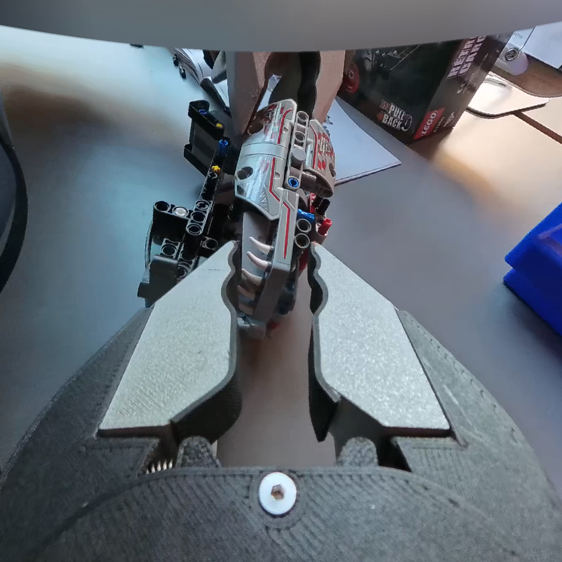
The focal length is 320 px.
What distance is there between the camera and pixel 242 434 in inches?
6.21

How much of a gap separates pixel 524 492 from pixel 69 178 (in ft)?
0.955

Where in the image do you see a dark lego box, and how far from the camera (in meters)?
[413, 94], 0.303 meters

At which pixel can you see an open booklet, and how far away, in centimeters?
(360,151), 31.3 centimeters

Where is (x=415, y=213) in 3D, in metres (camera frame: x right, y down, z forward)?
(0.114, -0.058, 0.272)

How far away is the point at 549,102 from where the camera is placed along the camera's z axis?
0.454 metres

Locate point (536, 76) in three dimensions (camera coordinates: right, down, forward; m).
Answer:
(0.255, -0.204, 0.318)

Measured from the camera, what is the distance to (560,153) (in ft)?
1.219

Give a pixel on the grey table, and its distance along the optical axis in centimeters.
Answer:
[82, 163], 24.4 centimeters

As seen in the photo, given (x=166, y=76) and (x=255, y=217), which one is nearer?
(x=255, y=217)

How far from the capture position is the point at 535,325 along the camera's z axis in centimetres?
22.5

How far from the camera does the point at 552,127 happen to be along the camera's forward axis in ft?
1.345

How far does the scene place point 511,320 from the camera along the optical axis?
223mm

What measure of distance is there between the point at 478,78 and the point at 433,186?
128mm

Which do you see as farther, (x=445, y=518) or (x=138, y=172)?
(x=138, y=172)

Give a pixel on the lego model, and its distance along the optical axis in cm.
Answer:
(266, 184), 14.3 cm

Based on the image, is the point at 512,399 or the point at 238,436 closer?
the point at 238,436

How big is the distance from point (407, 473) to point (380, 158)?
308mm

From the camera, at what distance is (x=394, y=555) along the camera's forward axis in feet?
0.146

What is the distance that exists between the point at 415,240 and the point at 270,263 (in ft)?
0.550

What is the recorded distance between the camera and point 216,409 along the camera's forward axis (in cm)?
7.0
